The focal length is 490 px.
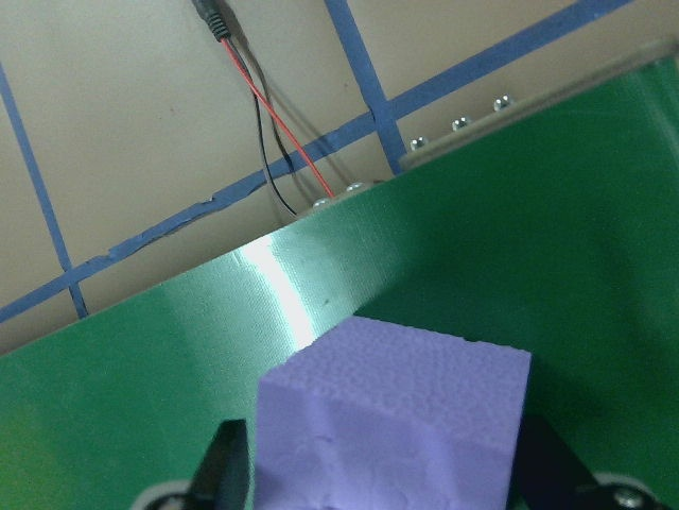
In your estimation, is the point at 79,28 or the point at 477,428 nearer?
the point at 477,428

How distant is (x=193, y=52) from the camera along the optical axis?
10.58 inches

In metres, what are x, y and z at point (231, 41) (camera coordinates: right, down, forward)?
(-0.059, -0.111, 0.256)

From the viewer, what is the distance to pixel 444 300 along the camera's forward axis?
15.8 centimetres

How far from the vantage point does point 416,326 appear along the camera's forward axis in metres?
0.163

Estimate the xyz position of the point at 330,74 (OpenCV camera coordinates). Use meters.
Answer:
(-0.006, -0.087, 0.239)

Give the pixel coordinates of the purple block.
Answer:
(393, 413)

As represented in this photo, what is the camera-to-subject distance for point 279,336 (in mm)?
183

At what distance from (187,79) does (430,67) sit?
0.137m

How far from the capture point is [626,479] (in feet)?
0.470

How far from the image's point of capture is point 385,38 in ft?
0.742

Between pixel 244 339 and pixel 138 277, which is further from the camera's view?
pixel 138 277

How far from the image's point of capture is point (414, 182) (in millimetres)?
158

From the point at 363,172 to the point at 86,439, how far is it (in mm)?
181

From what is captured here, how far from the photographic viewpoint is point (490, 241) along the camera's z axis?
0.151m

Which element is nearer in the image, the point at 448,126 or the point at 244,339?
the point at 244,339

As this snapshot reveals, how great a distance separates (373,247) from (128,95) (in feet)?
0.678
